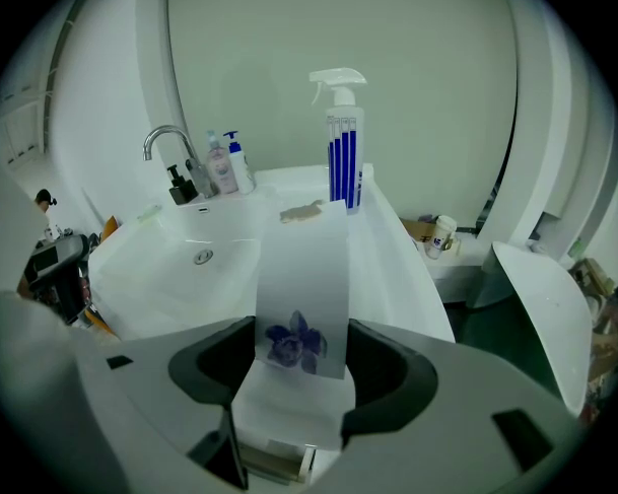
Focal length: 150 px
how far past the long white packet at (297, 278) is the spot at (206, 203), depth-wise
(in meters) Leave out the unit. 0.320
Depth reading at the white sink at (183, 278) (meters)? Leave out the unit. 0.374
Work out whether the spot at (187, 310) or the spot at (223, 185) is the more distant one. spot at (223, 185)
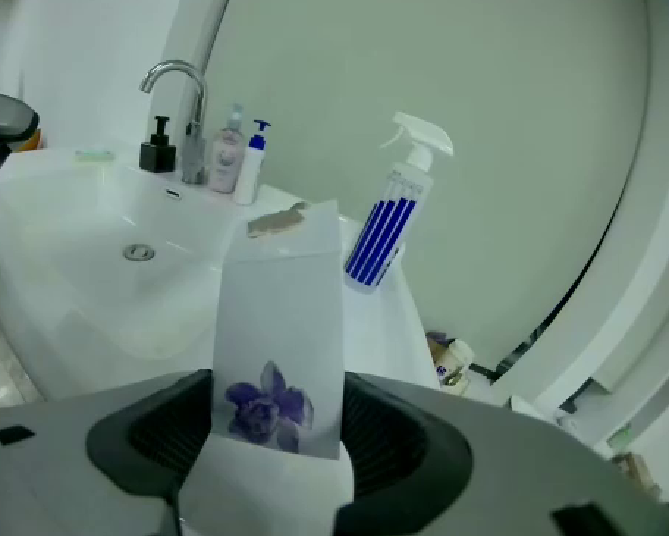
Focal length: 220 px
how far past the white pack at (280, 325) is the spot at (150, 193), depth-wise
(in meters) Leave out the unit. 0.296
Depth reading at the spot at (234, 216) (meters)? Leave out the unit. 0.405
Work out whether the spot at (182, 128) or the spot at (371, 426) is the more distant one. spot at (182, 128)
